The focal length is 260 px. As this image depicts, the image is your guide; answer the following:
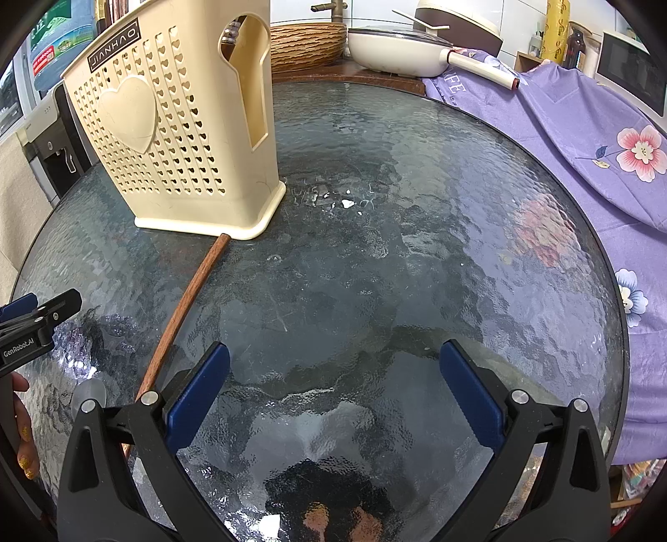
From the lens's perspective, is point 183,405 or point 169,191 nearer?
point 183,405

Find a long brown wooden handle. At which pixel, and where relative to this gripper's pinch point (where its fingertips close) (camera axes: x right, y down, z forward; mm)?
(184, 309), offset (-84, -14, -5)

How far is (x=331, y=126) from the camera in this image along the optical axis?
273 mm

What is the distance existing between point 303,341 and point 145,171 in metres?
0.145

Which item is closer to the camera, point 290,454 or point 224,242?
point 290,454

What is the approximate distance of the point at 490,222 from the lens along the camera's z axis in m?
0.173

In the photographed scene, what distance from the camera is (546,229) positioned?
0.566 ft

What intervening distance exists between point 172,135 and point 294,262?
102mm

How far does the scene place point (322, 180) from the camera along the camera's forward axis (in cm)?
20.0

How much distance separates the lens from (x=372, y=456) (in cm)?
8.7

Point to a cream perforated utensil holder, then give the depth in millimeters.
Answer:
[175, 134], 100 millimeters

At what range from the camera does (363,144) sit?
9.49 inches

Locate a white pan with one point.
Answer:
(400, 50)

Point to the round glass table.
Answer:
(375, 259)

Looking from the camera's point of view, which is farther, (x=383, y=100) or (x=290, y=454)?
(x=383, y=100)

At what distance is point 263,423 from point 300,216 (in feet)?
0.430

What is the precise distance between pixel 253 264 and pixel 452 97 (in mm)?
614

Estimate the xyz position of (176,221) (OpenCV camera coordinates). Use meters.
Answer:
(-0.116, -0.035, 0.163)

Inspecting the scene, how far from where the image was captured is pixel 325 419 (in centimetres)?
9.8

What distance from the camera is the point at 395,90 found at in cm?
40.3

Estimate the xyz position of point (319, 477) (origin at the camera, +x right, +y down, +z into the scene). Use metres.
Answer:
(-0.006, 0.088, 0.082)
